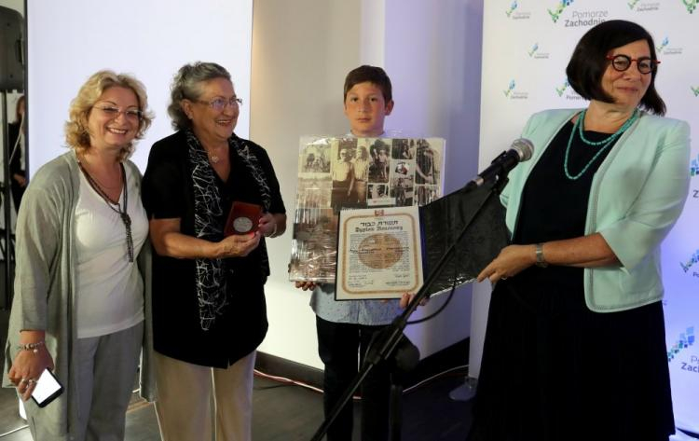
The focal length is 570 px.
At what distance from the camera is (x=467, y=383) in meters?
3.46

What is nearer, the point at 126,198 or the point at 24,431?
the point at 126,198

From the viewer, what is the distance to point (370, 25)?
309cm

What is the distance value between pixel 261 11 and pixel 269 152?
0.84 metres

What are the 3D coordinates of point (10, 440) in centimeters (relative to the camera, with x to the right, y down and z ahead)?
(-169, 110, 284)

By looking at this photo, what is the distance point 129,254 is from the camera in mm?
1862

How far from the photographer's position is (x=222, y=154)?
1951 millimetres

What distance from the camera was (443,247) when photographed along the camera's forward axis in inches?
62.2

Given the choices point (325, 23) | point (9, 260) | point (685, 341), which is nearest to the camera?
point (685, 341)

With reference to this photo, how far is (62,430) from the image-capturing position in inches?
70.8

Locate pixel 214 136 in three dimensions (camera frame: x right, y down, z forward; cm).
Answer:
(-45, -28, 191)

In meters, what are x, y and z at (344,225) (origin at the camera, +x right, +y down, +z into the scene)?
(-0.01, 0.01, 1.62)

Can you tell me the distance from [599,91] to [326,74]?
1.87 meters

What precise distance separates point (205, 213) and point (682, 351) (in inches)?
92.7

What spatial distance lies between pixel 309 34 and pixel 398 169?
1600 mm

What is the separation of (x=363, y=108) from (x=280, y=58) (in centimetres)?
142

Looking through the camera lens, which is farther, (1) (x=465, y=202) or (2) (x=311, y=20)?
(2) (x=311, y=20)

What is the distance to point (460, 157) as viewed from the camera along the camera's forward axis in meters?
3.87

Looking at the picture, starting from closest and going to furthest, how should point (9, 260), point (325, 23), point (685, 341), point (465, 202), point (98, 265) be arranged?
1. point (465, 202)
2. point (98, 265)
3. point (685, 341)
4. point (325, 23)
5. point (9, 260)

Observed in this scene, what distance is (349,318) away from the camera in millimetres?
2166

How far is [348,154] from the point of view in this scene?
6.63 feet

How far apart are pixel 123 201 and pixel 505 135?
2.07 meters

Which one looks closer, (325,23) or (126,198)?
(126,198)
